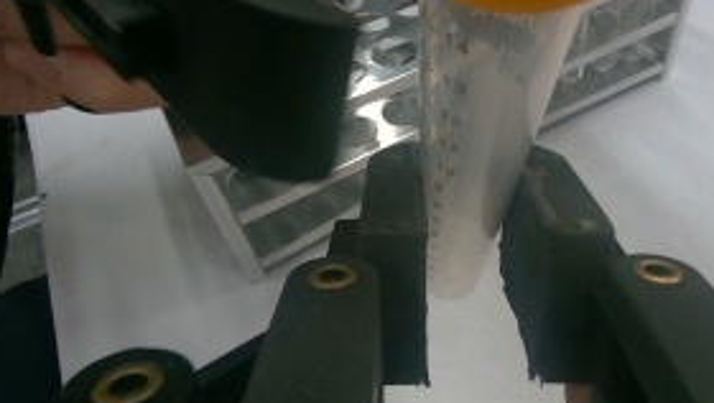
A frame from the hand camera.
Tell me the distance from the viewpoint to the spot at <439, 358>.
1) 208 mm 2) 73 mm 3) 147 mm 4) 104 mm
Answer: 1
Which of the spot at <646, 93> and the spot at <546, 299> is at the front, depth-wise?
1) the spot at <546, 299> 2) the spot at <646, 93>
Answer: 1
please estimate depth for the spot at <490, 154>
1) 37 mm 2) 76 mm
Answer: 2
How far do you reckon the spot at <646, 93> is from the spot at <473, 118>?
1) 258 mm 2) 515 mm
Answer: 1
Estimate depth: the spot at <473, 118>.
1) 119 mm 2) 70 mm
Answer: 2
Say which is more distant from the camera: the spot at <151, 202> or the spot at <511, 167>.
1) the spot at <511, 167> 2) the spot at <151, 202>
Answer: 2
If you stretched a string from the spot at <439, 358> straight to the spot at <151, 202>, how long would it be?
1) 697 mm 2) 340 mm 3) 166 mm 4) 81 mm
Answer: 3
